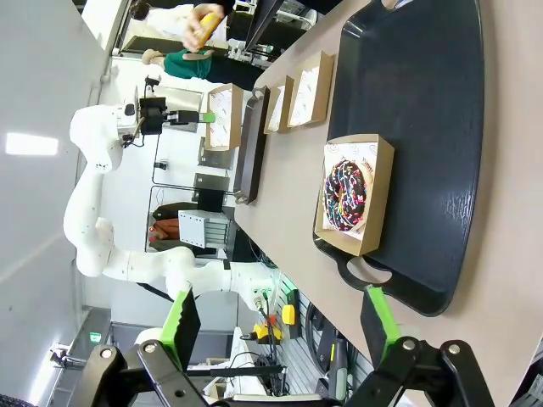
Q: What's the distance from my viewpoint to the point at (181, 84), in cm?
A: 443 centimetres
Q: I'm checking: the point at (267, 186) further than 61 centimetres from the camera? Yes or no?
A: yes
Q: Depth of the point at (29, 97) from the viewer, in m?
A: 2.15 metres
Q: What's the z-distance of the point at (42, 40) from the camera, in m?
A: 2.08 metres
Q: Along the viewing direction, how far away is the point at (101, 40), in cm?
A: 371 centimetres
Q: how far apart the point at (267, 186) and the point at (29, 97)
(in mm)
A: 2846 millimetres
